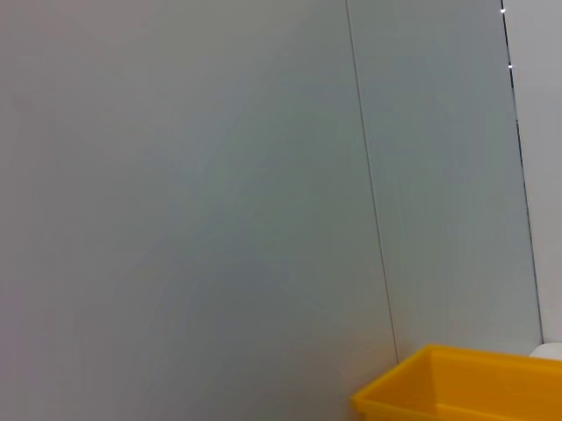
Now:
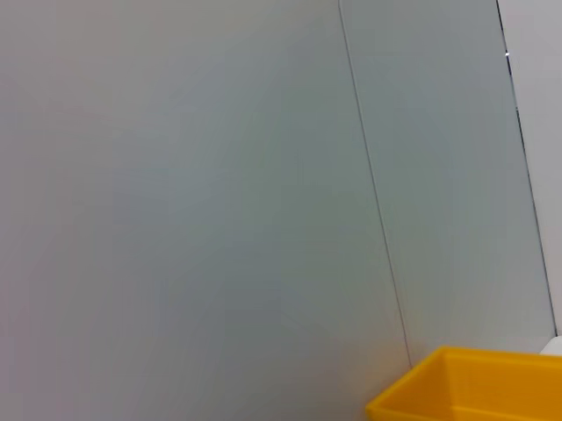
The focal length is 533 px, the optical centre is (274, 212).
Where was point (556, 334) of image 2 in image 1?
[543, 342]
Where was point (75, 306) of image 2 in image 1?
[73, 279]
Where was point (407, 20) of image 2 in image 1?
[412, 23]
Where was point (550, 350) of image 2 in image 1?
[539, 353]
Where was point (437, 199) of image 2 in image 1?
[432, 200]
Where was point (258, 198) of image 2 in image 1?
[256, 187]
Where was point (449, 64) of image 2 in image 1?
[451, 68]
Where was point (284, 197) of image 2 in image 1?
[281, 188]
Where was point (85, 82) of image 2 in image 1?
[93, 63]
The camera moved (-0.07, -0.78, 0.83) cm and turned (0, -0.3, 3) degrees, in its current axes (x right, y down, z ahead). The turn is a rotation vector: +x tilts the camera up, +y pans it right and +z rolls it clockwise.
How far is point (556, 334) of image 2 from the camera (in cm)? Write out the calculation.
In image 1: (543, 342)
Lens distortion: small
With the camera's turn undone = (543, 342) rotated by (0, 0.3, -3) degrees = (553, 328)
Disparity in y = 328 - 334 = -6 px, too small to triangulate
Depth ≈ 81.7 cm
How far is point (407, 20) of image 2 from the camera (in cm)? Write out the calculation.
In image 1: (412, 23)
Lens distortion: small
With the camera's turn undone = (412, 23) rotated by (0, 0.3, -3) degrees = (405, 16)
Disparity in y = 16 - 20 = -4 px, too small to triangulate
Depth ≈ 58.3 cm
